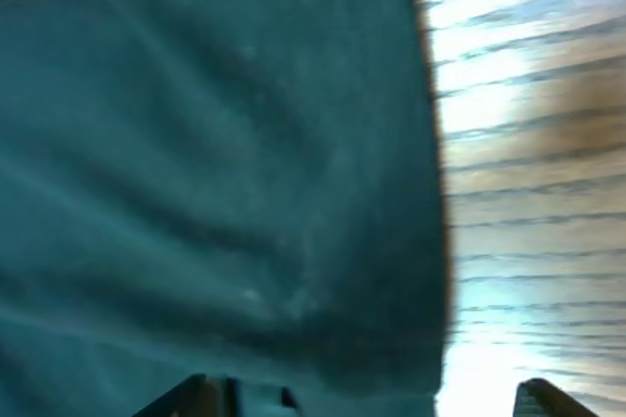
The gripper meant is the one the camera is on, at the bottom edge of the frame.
the cloth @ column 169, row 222 L/R of the jaws: Left
the cloth forward distance from tips along the tool axis: 4 inches
